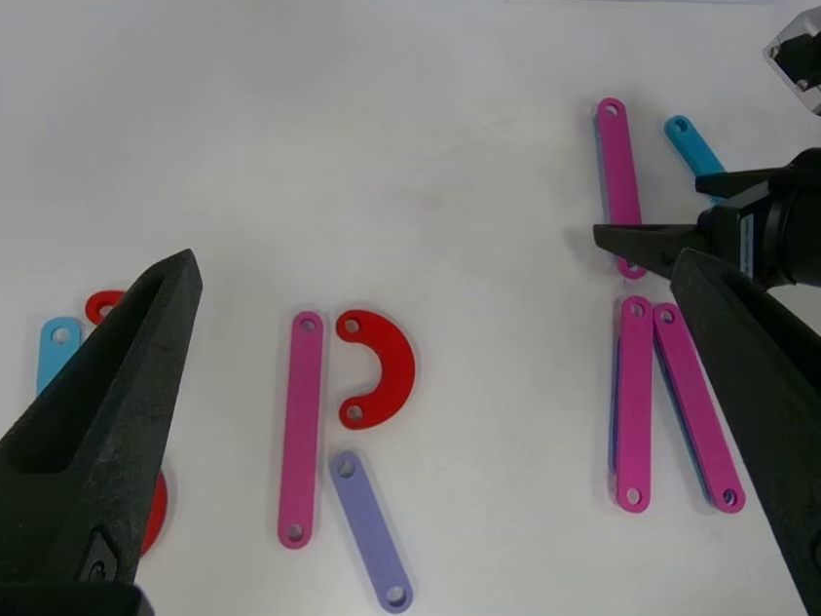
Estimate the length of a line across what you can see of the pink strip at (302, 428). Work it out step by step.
Physical size: about 12.9 cm
Edges: (294, 548), (310, 312)
Size in pixels = sqrt((310 - 294)^2 + (548 - 312)^2) = 237 px
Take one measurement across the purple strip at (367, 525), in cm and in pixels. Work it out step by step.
Physical size: about 8.9 cm
Edges: (339, 453), (401, 611)
Size in pixels = sqrt((401 - 339)^2 + (611 - 453)^2) = 170 px
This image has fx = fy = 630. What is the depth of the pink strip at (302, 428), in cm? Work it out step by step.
Depth = focal length * physical size / size in pixels = 630 * 12.9 / 237 = 34.3 cm
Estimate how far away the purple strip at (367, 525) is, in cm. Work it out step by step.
Depth = focal length * physical size / size in pixels = 630 * 8.9 / 170 = 33.0 cm
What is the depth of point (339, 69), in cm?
42.8
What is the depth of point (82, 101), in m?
0.392
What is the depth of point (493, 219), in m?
0.410
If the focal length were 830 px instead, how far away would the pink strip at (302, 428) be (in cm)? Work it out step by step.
Depth = focal length * physical size / size in pixels = 830 * 12.9 / 237 = 45.2 cm
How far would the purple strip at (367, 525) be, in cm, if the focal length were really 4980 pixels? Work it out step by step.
Depth = focal length * physical size / size in pixels = 4980 * 8.9 / 170 = 260.7 cm
